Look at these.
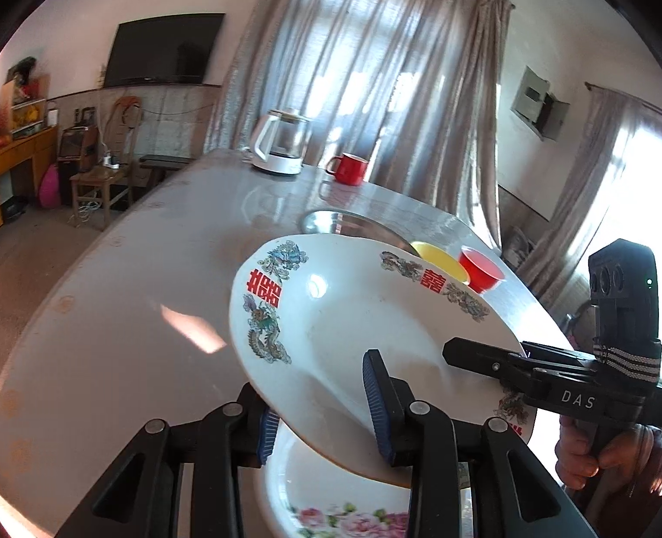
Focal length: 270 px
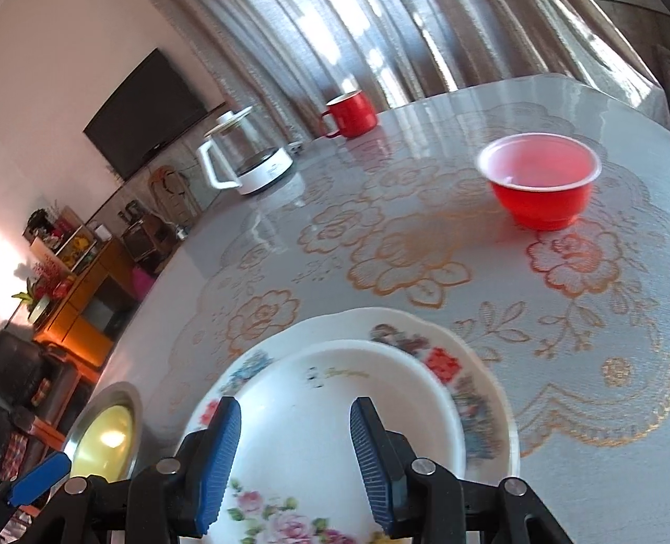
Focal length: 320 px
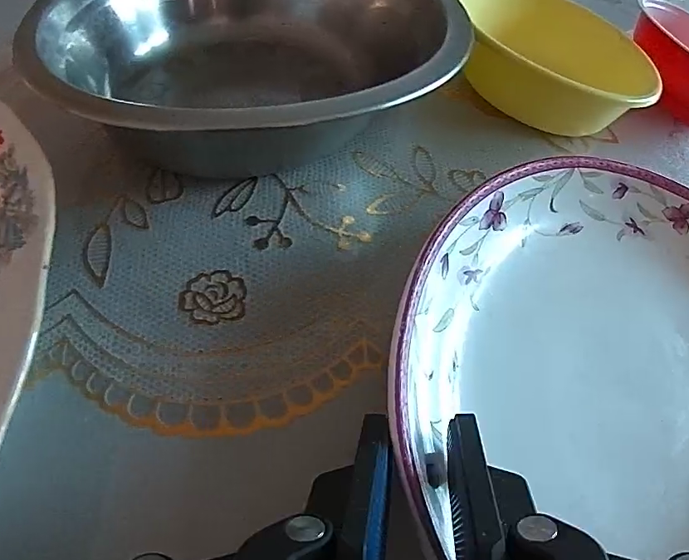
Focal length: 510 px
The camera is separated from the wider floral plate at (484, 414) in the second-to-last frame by 0.12 m.
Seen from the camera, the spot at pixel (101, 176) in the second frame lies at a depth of 2.09 m.
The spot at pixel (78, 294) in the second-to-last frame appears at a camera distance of 2.06 m.
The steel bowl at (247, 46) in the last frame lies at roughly 0.22 m from the camera.
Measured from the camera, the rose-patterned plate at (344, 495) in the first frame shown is 0.13 m away.
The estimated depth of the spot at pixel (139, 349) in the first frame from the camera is 0.17 m.
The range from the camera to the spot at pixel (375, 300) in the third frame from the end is 0.19 m.
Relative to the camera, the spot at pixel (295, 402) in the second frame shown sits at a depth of 0.19 m.
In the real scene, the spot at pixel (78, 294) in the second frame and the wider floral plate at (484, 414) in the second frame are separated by 2.94 m, point to point.
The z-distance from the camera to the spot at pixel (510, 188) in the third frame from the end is 2.19 m.
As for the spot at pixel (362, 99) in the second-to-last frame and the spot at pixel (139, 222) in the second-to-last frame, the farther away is the spot at pixel (139, 222) in the second-to-last frame.
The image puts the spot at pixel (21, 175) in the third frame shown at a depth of 0.13 m.
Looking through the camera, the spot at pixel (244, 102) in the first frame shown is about 1.53 m away.
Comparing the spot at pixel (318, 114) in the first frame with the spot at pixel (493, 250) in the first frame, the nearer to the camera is the spot at pixel (318, 114) in the first frame.
